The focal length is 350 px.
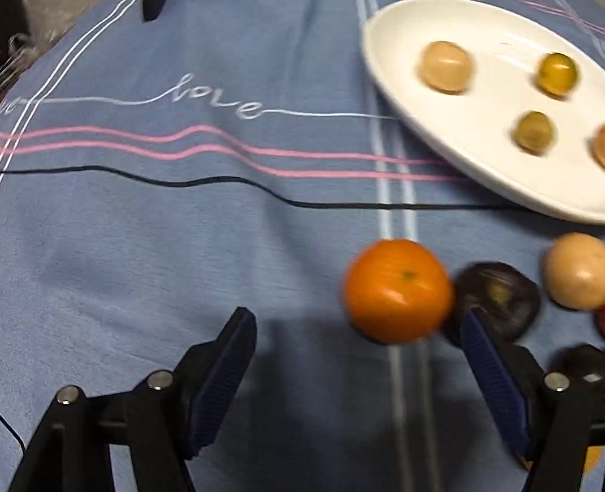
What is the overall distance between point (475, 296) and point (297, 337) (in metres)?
0.08

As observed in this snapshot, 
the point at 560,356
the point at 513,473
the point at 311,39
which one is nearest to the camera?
the point at 513,473

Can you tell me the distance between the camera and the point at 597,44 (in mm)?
264

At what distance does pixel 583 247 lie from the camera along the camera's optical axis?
5.33 inches

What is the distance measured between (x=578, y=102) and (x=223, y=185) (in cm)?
30.2

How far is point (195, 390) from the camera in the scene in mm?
77

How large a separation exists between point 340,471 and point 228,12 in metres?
0.37

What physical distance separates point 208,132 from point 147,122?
0.180 ft

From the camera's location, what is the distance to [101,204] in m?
0.18

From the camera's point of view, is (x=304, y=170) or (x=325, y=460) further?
(x=304, y=170)

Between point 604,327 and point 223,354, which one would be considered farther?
point 604,327

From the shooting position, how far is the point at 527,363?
7.5 centimetres

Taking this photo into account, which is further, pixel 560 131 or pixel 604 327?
pixel 560 131

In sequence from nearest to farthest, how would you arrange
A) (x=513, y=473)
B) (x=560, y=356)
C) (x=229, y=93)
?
(x=513, y=473) → (x=560, y=356) → (x=229, y=93)

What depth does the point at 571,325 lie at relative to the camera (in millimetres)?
144

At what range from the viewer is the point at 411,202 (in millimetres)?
179

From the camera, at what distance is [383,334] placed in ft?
0.44

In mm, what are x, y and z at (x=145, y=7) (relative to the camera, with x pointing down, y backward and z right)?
(-259, -295, -191)

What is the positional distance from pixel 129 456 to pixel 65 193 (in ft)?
0.52

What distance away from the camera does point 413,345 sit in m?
0.15

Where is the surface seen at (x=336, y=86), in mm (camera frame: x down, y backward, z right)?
(-113, -227, 21)

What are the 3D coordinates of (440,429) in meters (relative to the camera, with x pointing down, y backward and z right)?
(0.081, -0.127, 0.056)

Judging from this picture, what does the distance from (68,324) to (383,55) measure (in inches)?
10.04
